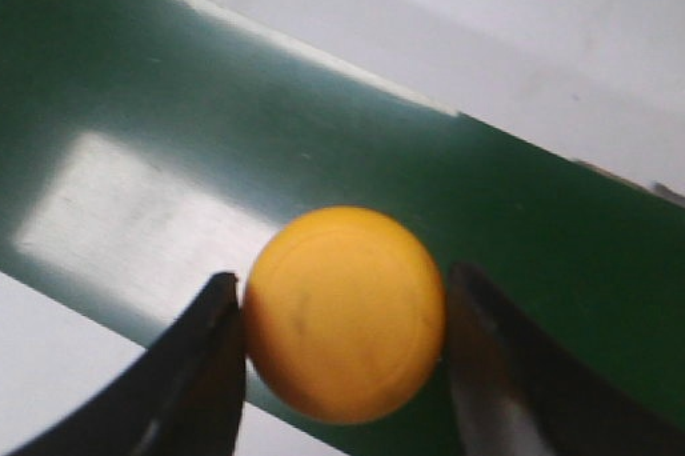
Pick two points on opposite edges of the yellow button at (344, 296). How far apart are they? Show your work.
Physical size ≈ 3.5 cm
Edges: (344, 207), (344, 423)
Size in pixels = 423 − 207 = 216 px
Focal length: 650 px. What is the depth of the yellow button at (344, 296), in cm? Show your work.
Distance from the camera = focal length × physical size / size in pixels = 650 × 3.5 / 216 = 10.5 cm
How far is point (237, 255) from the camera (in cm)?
27.5
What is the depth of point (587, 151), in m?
0.352
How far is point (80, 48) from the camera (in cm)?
30.2
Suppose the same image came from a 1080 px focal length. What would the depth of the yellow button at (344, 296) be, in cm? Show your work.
Distance from the camera = focal length × physical size / size in pixels = 1080 × 3.5 / 216 = 17.5 cm
